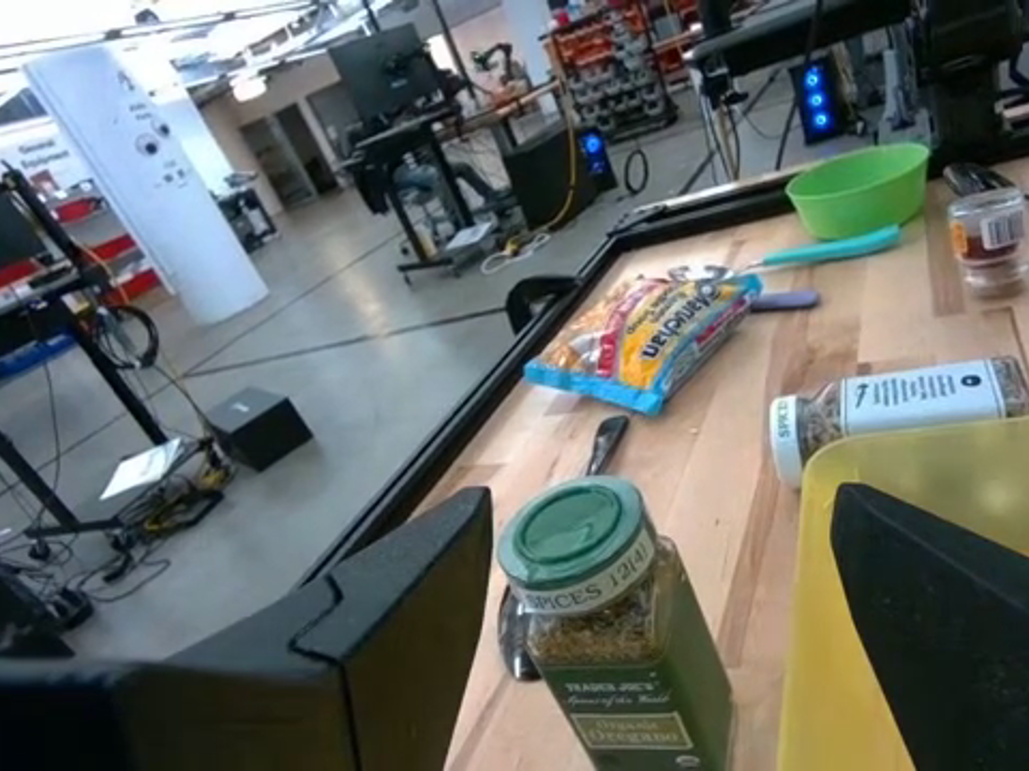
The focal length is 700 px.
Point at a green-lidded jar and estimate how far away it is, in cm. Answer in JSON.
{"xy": [620, 639], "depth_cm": 19.9}
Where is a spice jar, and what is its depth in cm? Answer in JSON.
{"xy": [976, 388], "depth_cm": 29.1}
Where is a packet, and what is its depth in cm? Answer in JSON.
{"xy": [624, 354], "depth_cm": 46.4}
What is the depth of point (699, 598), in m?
0.30
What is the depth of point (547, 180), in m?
4.74
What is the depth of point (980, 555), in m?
0.08
